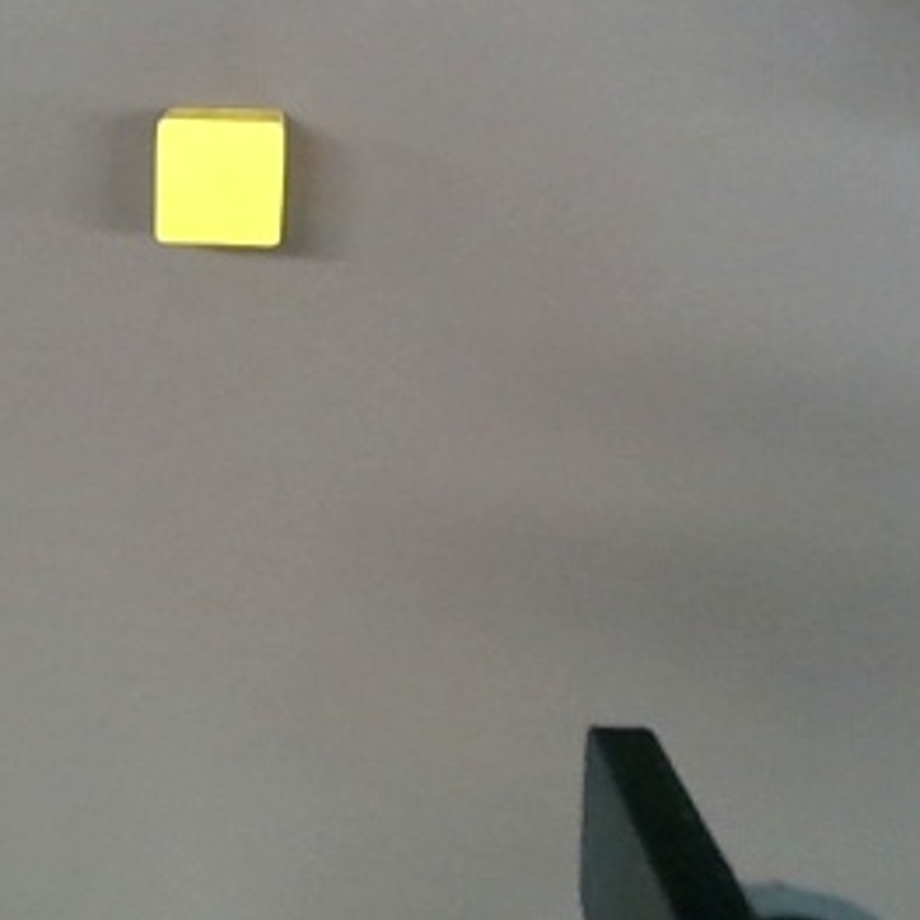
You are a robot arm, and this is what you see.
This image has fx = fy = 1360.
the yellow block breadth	0.051 meters
